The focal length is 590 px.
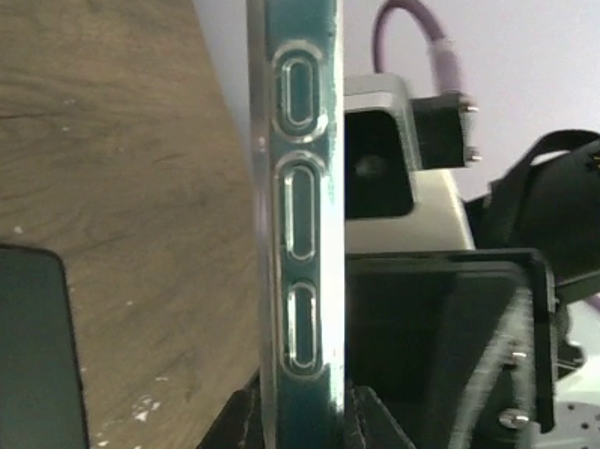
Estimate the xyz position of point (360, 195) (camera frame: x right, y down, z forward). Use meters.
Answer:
(0.020, -0.010, 0.196)

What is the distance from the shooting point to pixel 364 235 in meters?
0.214

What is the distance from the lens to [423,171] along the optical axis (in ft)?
0.626

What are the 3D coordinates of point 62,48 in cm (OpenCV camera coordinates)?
(-19.2, -14.2, 47.0)

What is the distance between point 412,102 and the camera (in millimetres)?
182

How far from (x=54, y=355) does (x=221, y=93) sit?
484 millimetres

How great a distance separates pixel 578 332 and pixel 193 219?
1.271 ft

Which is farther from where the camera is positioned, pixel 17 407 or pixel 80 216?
pixel 80 216

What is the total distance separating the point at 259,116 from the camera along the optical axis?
0.072m

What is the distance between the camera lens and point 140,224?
514 mm

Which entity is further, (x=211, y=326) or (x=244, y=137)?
(x=244, y=137)

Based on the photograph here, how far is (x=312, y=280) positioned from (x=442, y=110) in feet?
0.397

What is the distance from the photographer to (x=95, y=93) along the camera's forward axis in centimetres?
49.9

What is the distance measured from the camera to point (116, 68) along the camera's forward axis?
54.1 cm

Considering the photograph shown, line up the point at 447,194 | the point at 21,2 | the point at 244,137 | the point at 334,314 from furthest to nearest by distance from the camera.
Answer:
1. the point at 244,137
2. the point at 21,2
3. the point at 447,194
4. the point at 334,314

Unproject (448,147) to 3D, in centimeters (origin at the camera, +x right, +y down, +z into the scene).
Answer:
(4.7, -2.4, 18.5)

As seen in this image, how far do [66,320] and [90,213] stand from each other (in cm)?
9.9

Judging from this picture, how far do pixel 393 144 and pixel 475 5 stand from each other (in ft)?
2.106

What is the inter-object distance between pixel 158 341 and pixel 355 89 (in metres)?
0.372

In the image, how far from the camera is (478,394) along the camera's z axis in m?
0.147

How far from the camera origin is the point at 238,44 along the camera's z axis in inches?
32.09

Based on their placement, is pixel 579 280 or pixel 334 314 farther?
pixel 579 280

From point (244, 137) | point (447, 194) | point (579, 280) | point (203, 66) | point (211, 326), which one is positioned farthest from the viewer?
point (244, 137)
